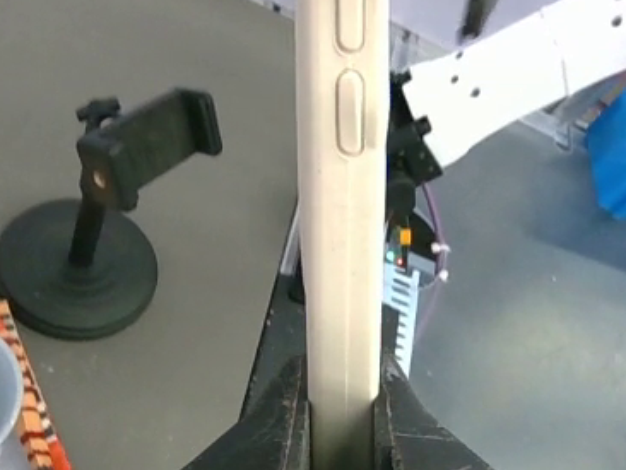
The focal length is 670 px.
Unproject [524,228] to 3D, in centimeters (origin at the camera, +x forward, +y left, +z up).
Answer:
(71.4, -22.8, 0.7)

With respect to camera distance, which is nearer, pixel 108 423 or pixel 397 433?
pixel 397 433

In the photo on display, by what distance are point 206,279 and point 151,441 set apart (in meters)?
0.137

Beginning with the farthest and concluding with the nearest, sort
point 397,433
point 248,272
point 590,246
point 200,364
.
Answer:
point 590,246 → point 248,272 → point 200,364 → point 397,433

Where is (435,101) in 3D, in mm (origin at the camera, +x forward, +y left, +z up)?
(485, -88, 95)

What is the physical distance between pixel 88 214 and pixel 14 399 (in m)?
0.128

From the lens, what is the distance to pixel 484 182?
72.9 cm

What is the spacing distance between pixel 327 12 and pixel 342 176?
0.87 inches

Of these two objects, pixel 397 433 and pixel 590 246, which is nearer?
pixel 397 433

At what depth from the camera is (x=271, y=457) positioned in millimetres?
86

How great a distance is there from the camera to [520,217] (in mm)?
721

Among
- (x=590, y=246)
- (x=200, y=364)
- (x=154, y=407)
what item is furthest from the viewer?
(x=590, y=246)

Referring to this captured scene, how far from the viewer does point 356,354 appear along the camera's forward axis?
4.11 inches

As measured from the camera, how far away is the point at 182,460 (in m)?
0.452

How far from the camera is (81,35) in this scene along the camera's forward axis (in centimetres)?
61.9

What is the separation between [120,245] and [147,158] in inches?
7.03

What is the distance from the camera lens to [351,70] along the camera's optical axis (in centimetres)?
9.2

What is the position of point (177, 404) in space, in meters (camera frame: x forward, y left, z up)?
(0.472, 0.096, -0.121)

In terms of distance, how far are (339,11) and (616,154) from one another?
775 millimetres

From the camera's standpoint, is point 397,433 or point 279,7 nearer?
point 397,433

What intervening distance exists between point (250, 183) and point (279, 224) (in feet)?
0.154

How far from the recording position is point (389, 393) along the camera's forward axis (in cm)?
11.3

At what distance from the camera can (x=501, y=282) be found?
0.657 m
